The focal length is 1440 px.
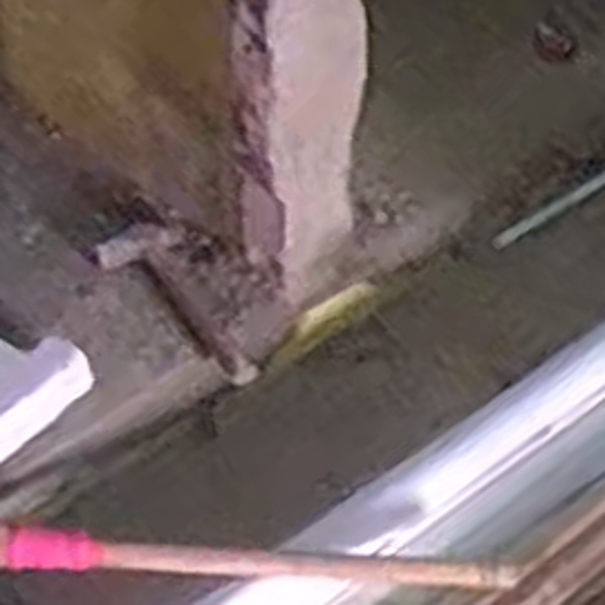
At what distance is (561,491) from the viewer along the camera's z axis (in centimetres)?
184.7

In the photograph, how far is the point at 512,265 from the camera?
233.4cm

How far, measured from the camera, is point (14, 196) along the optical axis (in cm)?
217.9

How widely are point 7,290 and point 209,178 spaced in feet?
1.312

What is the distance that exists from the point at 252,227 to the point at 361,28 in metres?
0.321

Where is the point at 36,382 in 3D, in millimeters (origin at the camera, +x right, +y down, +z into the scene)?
(-338, 100, 1817)

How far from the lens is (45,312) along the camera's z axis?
7.279 ft

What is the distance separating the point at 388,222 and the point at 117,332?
0.444m

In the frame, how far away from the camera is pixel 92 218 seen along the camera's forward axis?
7.067 feet

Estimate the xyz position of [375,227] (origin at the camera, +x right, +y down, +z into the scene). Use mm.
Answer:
(105, -108, 2126)

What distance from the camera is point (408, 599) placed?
1694mm

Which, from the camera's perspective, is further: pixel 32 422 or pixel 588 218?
pixel 588 218

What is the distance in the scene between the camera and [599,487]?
1.850 m

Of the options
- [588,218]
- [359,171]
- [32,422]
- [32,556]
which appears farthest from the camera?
[588,218]

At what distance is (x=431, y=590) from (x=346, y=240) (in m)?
0.594

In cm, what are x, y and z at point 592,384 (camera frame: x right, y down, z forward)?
(38.7, 11.0, 194.8)

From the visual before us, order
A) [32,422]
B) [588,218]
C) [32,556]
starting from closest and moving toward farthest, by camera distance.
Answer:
[32,556] < [32,422] < [588,218]

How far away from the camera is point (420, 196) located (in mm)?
2143

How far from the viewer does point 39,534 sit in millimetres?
1650

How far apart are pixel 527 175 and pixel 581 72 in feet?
0.568

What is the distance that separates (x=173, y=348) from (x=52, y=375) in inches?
7.24

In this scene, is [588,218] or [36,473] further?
[588,218]
